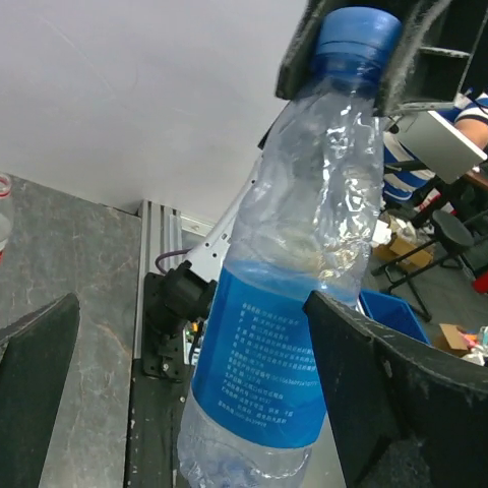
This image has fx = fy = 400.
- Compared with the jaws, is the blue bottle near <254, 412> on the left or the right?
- right
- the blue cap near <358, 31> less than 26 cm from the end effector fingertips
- yes
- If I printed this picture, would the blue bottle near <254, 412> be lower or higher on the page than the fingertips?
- lower
